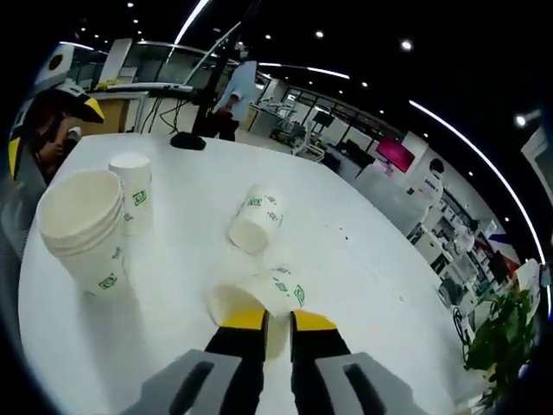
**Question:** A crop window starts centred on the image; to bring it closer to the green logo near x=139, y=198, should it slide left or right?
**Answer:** Left

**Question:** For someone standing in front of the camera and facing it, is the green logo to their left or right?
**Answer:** Right

